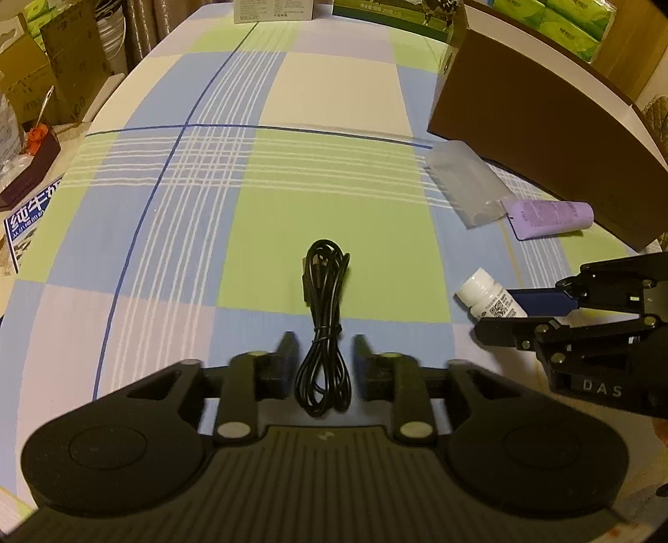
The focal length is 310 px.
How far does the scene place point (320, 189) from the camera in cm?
23.1

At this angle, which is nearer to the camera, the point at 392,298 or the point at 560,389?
the point at 560,389

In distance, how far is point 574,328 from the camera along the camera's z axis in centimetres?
11.3

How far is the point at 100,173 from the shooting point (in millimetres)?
220

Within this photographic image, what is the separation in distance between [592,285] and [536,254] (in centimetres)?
8.8

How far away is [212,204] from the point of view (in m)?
0.21

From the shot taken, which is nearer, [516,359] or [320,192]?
[516,359]

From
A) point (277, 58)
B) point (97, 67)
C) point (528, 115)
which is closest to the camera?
point (528, 115)

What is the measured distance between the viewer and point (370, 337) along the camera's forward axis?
180mm

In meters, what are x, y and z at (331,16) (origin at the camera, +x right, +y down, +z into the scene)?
(0.010, -0.448, 0.427)

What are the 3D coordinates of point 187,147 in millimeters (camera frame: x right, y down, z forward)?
(-122, -105, 241)

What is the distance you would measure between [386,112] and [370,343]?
235mm

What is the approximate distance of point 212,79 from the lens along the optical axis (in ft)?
0.96

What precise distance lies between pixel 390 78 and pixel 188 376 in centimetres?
37.8

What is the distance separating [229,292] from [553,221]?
0.27m

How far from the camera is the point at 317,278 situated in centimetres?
17.4

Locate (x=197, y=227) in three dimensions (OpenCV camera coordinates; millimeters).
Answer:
(-90, -27, 204)

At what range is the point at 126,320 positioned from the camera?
0.543 feet

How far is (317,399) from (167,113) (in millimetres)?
296

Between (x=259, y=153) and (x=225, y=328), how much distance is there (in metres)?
0.15

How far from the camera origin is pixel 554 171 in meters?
0.24

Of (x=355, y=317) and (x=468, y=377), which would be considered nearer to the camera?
(x=468, y=377)

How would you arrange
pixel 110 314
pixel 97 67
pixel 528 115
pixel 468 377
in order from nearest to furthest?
1. pixel 468 377
2. pixel 110 314
3. pixel 528 115
4. pixel 97 67
